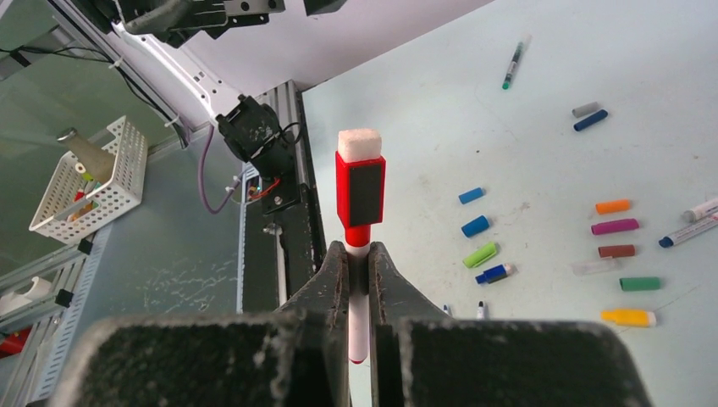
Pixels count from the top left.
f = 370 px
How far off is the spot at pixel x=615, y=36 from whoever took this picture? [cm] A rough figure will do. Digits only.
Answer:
56
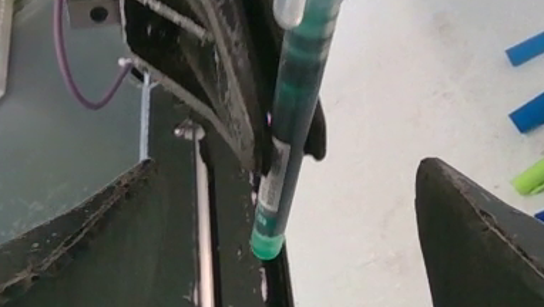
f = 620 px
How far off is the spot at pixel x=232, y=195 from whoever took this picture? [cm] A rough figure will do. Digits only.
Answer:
51
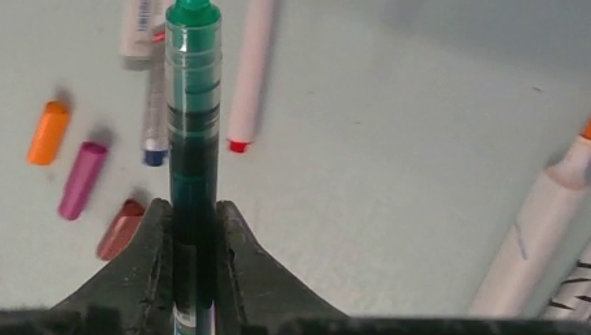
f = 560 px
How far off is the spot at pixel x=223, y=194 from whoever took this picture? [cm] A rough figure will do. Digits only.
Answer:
22
